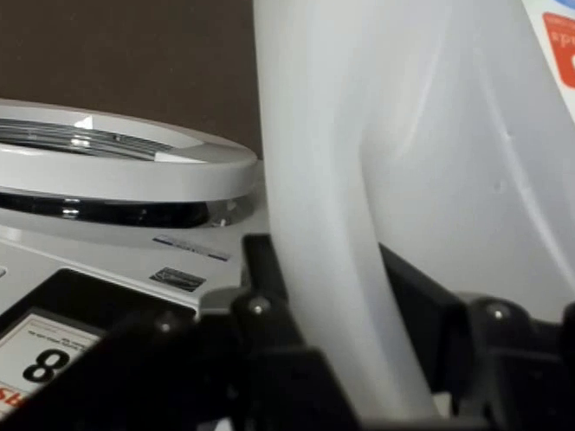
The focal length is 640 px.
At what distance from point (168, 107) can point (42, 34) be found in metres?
0.317

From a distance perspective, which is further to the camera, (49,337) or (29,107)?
(29,107)

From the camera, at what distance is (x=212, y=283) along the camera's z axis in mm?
507

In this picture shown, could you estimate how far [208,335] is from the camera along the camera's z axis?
0.414 ft

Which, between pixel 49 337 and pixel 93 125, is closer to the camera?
pixel 49 337

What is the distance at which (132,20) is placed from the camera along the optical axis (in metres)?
1.232

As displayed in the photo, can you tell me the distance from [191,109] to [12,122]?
41.8 centimetres

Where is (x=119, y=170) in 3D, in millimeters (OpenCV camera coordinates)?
(-167, -45, 614)

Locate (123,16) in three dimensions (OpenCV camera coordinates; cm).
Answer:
(-32.8, -40.0, 123.4)

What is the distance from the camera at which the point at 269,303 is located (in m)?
0.130

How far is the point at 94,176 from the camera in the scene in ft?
1.961

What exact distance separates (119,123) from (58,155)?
1.043 ft

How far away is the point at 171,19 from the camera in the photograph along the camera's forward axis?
1.219m

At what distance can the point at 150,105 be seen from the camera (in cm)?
126.4

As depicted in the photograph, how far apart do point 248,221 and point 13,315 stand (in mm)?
369

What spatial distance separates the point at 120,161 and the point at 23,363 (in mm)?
301

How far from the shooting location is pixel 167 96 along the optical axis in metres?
1.253

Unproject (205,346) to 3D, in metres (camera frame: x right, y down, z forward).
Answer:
(-0.016, 0.026, 0.125)

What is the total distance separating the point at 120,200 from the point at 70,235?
102mm

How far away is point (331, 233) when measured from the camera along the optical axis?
0.499ft
